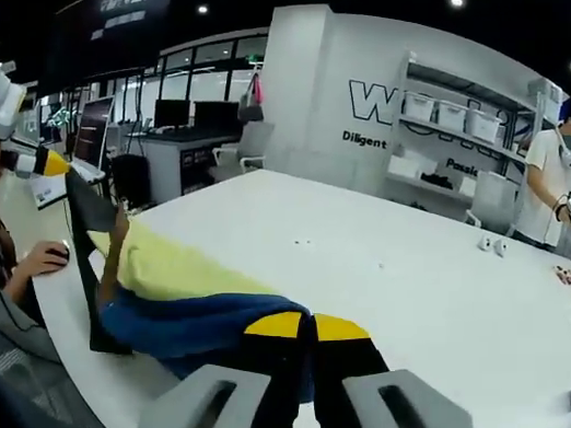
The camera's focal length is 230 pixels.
the table at [399, 273] depth value ... 0.51 m
measured distance the table at [399, 273] to the point at [491, 269] ... 0.40 m
camera proximity the point at [491, 269] vs the point at [177, 141] ... the point at [491, 269]
depth reading for the point at [428, 92] ... 1.99 m
the point at [368, 139] distance from the point at [433, 182] ... 0.96 m
the point at [115, 177] camera distance ... 2.17 m
